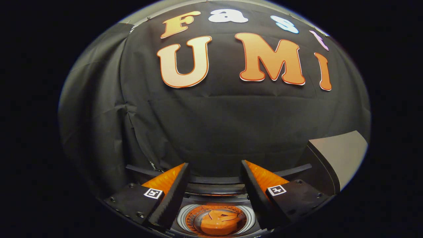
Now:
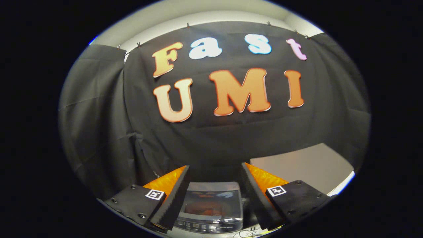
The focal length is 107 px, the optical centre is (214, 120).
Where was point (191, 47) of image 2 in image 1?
[211, 14]
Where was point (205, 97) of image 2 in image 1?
[228, 57]
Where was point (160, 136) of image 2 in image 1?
[157, 109]
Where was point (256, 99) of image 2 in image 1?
[291, 70]
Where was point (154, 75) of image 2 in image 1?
[161, 37]
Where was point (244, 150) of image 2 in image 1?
[268, 130]
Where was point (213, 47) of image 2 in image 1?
[237, 16]
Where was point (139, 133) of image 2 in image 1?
[131, 105]
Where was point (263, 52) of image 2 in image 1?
[292, 31]
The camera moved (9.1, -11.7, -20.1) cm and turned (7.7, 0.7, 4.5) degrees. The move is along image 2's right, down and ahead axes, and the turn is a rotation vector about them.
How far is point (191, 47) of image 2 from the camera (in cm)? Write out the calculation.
Match in image 1: (211, 14)
Lens distortion: too large to triangulate
Depth ≈ 58.2 cm
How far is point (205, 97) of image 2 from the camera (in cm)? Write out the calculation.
Match in image 1: (228, 57)
Lens distortion: too large to triangulate
Depth ≈ 64.7 cm
